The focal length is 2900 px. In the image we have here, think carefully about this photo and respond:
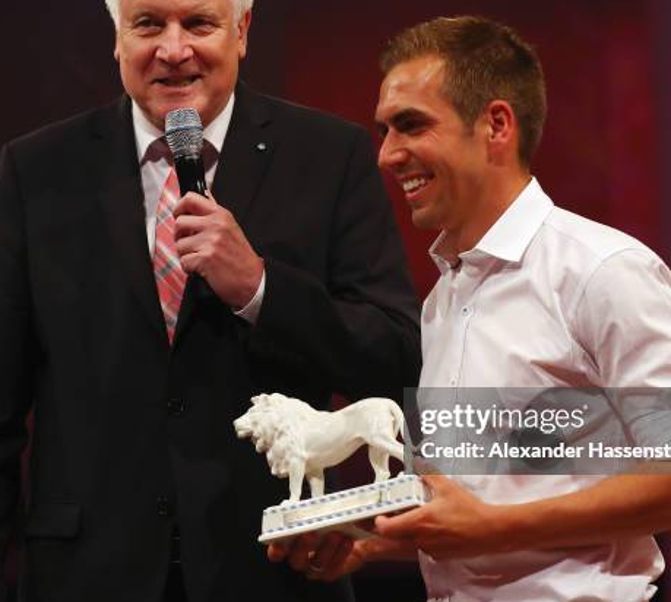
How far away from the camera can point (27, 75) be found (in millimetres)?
9557

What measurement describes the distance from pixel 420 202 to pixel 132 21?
72cm

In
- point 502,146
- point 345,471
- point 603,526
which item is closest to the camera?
point 603,526

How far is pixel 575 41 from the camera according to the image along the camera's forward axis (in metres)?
9.64

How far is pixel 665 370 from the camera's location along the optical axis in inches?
129

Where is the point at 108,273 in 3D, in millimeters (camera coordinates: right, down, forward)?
(-336, -40, 4307)

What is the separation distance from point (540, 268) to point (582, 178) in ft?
19.4

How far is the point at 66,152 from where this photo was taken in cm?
456

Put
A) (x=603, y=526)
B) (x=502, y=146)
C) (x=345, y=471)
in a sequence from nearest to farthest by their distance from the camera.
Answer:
(x=603, y=526), (x=502, y=146), (x=345, y=471)

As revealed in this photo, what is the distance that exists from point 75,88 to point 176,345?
17.8ft

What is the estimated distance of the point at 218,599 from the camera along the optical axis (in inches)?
159

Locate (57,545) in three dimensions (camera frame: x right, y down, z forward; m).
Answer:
(-0.41, 0.36, 4.24)

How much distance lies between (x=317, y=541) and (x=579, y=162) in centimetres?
594

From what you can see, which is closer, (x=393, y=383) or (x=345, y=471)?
(x=393, y=383)

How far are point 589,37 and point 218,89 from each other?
5.35 metres

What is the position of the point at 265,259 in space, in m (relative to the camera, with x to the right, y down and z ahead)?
(-0.10, -0.06, 4.01)

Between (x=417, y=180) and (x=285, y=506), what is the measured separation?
2.03 ft

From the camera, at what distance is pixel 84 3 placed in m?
9.58

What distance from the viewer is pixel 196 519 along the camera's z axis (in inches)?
160

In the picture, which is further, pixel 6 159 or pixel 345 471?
pixel 345 471

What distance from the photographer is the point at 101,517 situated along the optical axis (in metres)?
4.19

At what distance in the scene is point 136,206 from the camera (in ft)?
14.3
